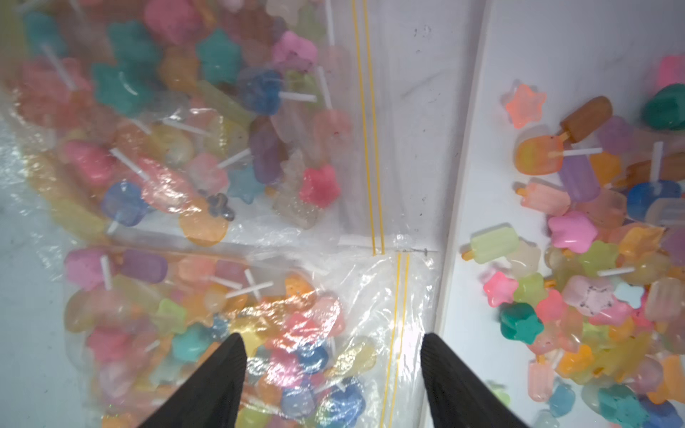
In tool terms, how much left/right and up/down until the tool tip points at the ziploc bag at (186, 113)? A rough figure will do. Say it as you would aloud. Eight centimetres to the left, seven centimetres up.
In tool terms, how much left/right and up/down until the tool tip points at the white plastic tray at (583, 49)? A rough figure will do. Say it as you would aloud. Fourteen centimetres to the right, ten centimetres up.
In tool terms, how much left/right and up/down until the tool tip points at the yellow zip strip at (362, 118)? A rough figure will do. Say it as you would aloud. One centimetre to the right, seven centimetres up.
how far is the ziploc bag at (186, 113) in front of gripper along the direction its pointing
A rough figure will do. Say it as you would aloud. Seven centimetres.
